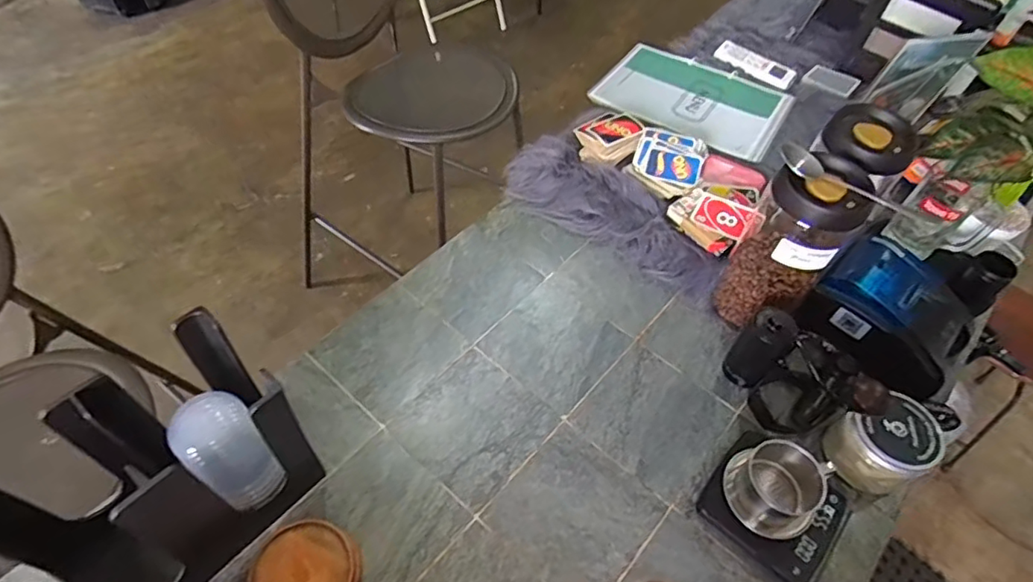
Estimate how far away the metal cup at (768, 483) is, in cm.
59.4
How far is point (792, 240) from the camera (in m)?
0.638
